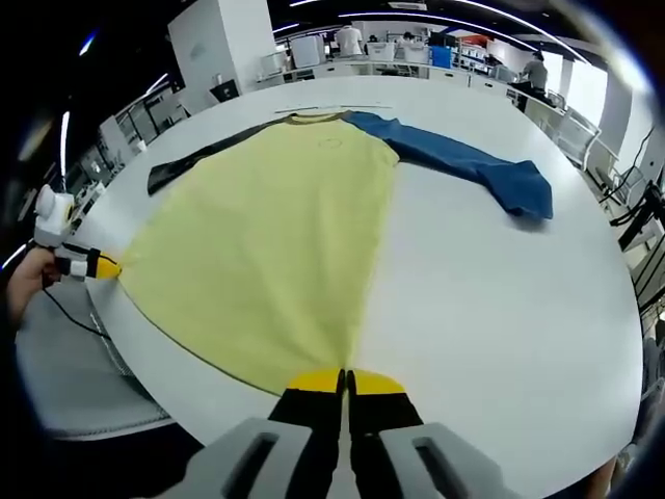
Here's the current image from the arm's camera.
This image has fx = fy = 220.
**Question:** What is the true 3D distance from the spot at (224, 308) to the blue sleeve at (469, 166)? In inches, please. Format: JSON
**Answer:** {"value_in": 11.1}

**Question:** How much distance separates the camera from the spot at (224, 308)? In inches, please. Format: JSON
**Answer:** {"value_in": 5.6}

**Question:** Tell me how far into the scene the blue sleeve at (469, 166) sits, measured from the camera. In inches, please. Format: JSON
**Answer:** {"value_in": 8.0}

